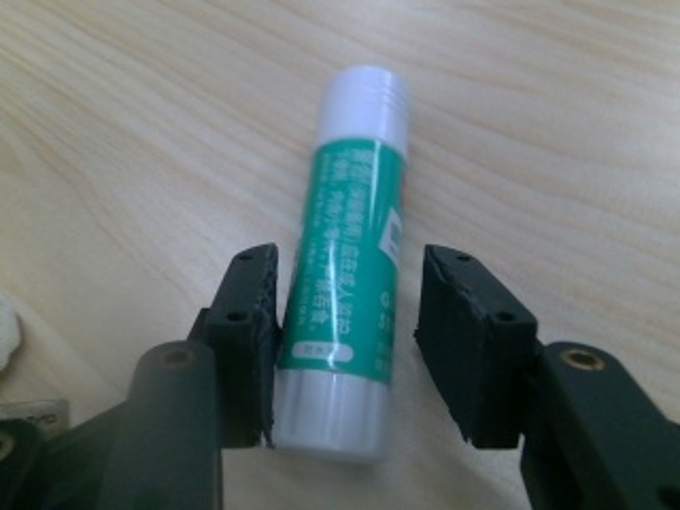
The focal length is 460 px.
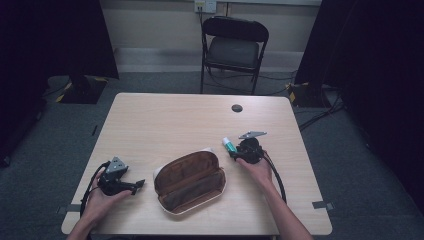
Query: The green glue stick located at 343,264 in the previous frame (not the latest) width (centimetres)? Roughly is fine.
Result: 2 centimeters
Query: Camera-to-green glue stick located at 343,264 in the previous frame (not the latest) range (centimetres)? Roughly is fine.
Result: 9 centimeters
